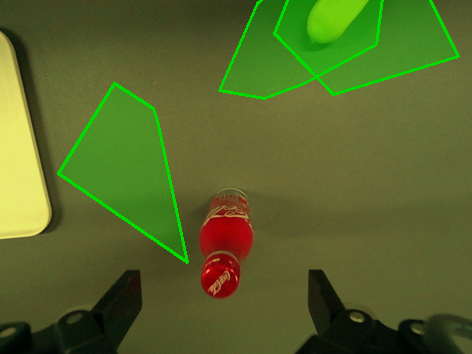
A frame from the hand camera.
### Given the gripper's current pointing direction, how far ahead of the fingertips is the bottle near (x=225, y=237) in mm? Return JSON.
{"result_mm": 75}

